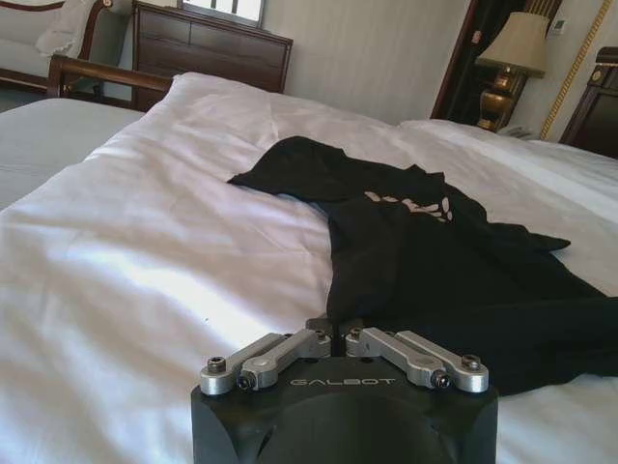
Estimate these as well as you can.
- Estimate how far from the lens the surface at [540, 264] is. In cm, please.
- about 48.8 cm
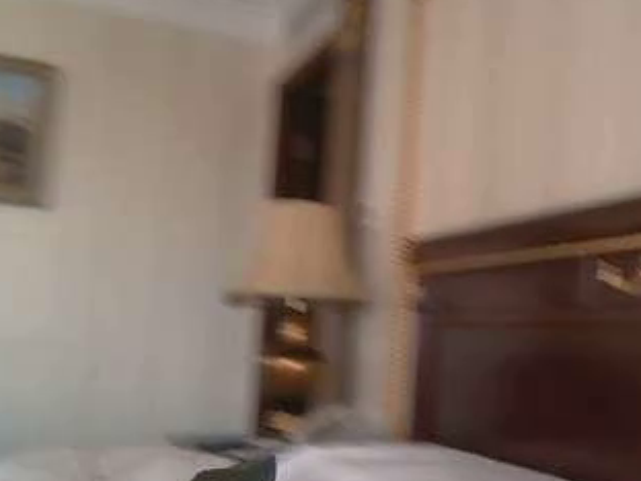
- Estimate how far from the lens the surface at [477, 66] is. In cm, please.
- about 201.0 cm
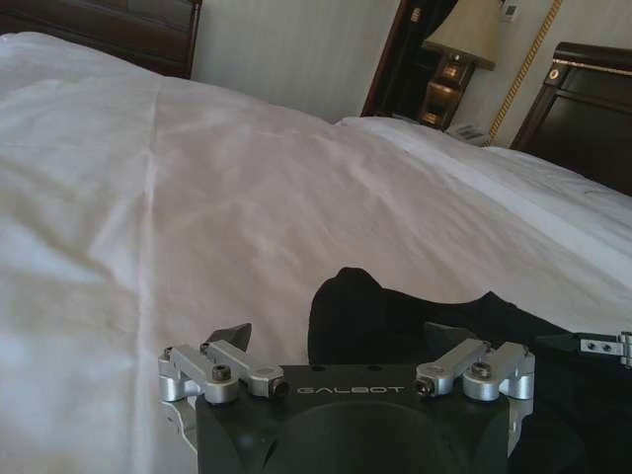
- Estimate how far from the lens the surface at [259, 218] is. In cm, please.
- about 47.4 cm
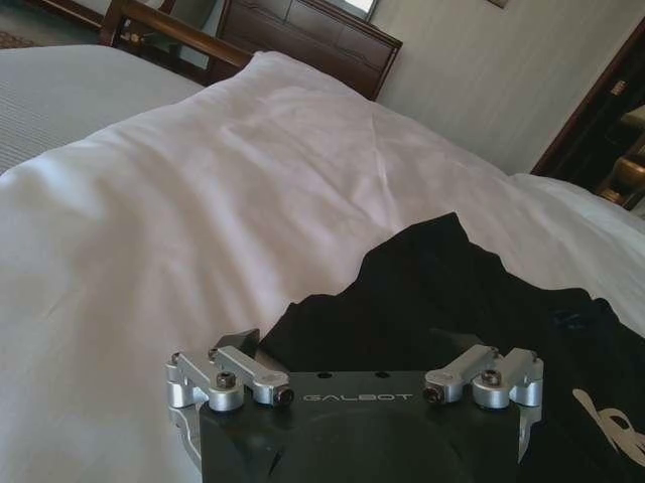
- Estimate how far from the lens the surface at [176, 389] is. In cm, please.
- about 14.5 cm
